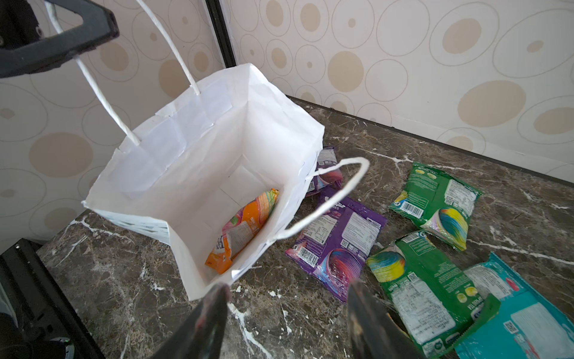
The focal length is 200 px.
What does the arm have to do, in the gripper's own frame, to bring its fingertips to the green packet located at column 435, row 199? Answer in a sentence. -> In gripper coordinates, the offset from the fingertips to the green packet located at column 435, row 199 is 30 cm to the right, 13 cm down and 27 cm forward.
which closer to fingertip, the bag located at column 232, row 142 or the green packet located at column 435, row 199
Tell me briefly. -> closer: the bag
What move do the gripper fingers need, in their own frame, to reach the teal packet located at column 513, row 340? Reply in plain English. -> About 30 cm to the right, 21 cm down and 8 cm forward.
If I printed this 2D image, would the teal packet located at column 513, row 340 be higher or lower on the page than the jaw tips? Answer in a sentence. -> In the 2D image, the teal packet located at column 513, row 340 appears lower than the jaw tips.
